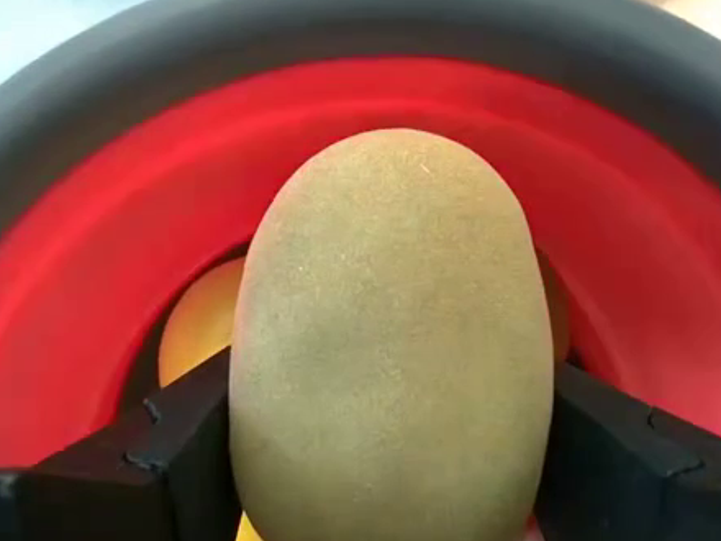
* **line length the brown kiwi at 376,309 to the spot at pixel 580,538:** 4 centimeters
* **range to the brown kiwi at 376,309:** 7 centimeters
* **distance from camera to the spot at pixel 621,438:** 7 centimeters
